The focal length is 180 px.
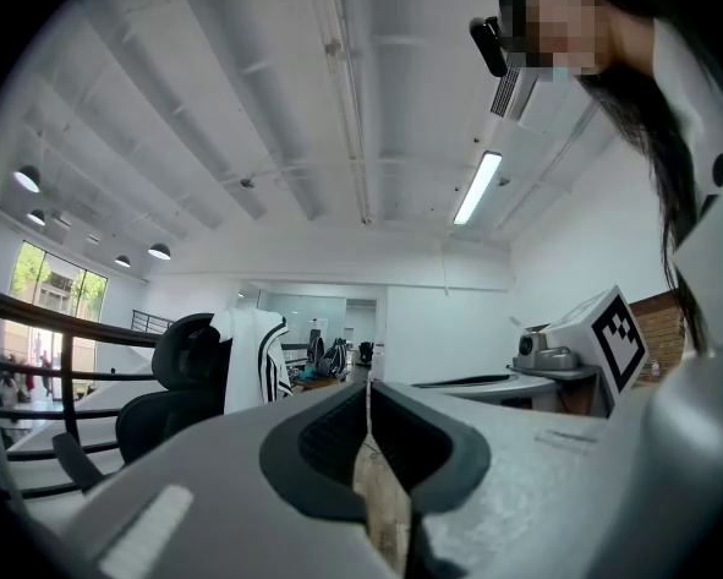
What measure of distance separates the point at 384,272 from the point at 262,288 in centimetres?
373.4

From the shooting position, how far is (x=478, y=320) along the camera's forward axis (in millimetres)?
2838

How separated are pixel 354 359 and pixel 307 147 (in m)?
6.69

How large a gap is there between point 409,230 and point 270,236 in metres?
2.91

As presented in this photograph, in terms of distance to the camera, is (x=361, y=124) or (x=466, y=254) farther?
(x=466, y=254)

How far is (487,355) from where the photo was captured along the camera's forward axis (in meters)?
2.69

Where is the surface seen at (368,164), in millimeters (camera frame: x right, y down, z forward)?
(90, -1680, 2212)

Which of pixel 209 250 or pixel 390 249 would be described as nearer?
pixel 390 249

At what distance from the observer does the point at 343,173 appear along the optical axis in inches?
100.10

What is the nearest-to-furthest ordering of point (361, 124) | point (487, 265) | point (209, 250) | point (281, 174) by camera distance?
point (361, 124) < point (281, 174) < point (487, 265) < point (209, 250)

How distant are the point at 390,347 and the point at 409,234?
207.2 centimetres

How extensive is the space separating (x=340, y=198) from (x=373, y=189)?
0.74 metres

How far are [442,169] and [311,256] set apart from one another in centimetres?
266.8

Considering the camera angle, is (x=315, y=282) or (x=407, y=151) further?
(x=315, y=282)

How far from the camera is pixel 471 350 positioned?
9.067 feet

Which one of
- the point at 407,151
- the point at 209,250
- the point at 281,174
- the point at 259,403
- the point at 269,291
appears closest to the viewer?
the point at 259,403

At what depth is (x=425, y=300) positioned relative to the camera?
3.05m

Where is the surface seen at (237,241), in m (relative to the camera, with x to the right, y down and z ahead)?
(-2.914, -1.127, 3.856)

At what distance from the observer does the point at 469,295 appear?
9.666ft

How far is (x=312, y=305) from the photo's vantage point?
16.368ft

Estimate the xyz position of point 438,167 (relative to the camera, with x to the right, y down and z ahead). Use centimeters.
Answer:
(102.9, -166.1, 211.9)

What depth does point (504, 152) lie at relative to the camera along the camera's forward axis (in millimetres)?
1480

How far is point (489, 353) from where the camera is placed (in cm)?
269.3
